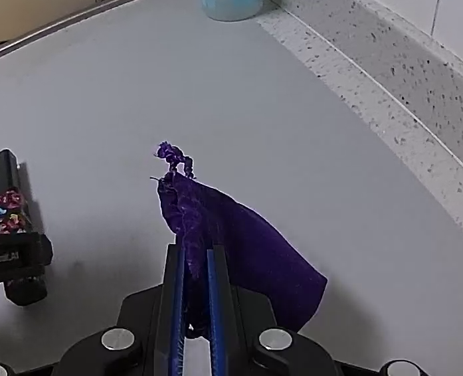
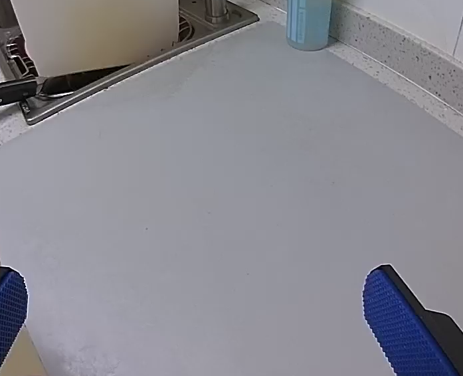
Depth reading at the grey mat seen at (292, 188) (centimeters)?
40.8 centimeters.
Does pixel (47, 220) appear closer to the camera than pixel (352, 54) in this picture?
Yes.
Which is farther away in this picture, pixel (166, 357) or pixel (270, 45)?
Pixel (270, 45).
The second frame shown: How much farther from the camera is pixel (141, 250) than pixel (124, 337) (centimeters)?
5.3 centimeters.
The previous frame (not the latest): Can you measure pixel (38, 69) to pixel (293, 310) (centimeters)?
36.3 centimeters.
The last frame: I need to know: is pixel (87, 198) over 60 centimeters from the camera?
No.
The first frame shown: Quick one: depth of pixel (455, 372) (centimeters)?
18.0 centimeters.
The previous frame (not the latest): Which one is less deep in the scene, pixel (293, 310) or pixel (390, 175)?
Pixel (293, 310).
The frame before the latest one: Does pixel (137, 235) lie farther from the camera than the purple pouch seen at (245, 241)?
Yes.
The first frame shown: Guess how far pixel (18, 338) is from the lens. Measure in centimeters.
21.3 centimeters.
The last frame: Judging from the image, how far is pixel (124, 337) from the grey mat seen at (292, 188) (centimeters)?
21.5 centimeters.
